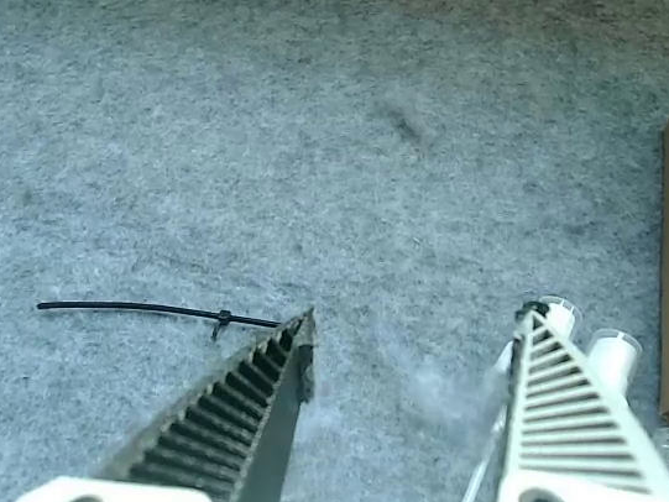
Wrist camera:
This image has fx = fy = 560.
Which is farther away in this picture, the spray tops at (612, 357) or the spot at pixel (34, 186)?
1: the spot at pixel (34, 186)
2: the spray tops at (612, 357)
1
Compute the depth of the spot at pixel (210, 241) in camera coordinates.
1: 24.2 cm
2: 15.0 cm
1
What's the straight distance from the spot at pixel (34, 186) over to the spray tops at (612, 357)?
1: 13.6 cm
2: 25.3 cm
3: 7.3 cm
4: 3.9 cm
2
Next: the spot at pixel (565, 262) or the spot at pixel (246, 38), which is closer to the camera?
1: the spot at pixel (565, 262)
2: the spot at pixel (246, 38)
1
